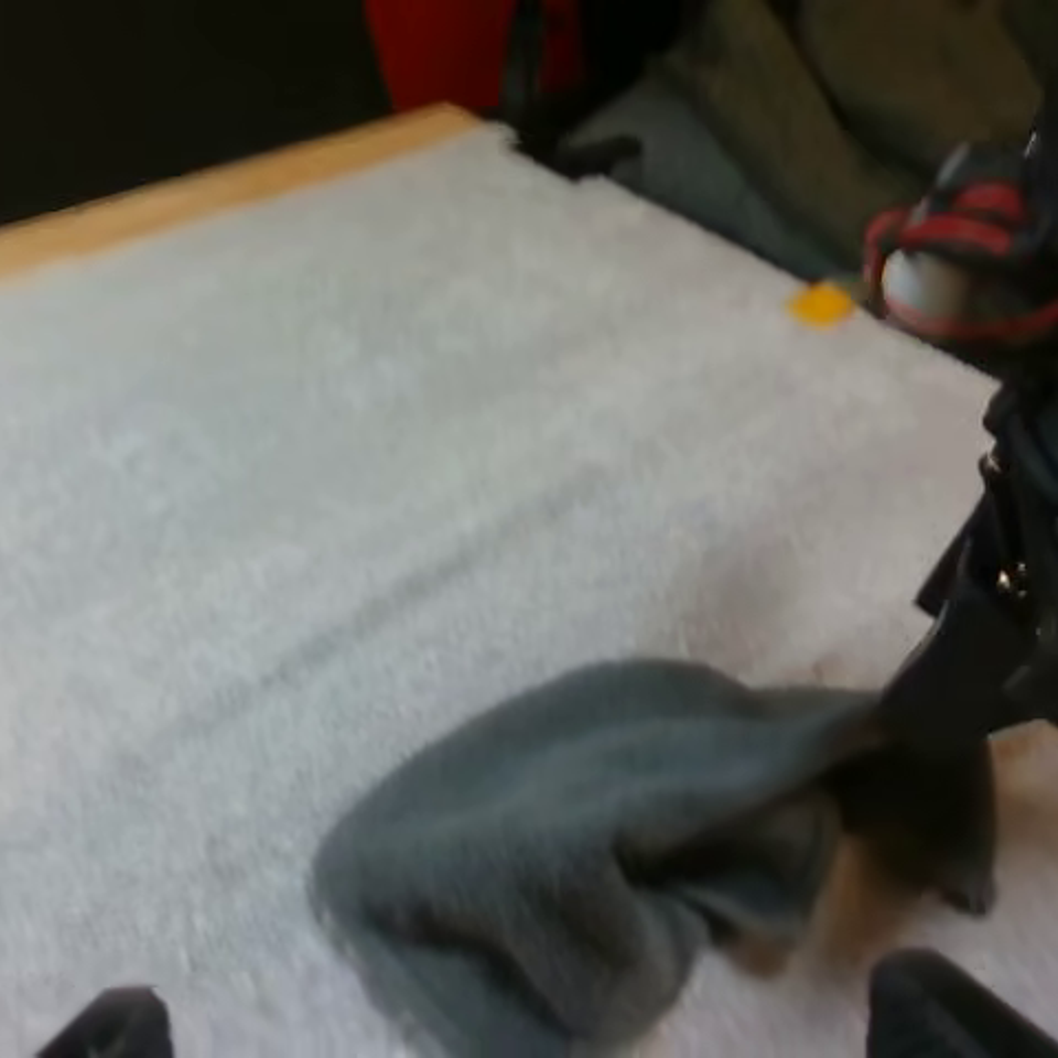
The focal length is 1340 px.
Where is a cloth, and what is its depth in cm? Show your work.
Position in the image: (527, 891)
Edge pixels: (349, 950), (888, 750)
Size in the image = √((888 − 349)² + (950 − 750)²) = 575 px
Real size ≈ 18.1 cm
Distance from the camera = focal length × real size ÷ size in the image = 1340 × 18.1 ÷ 575 = 42.2 cm
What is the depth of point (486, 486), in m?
0.546
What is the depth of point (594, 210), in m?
0.718
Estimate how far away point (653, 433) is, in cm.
58.2
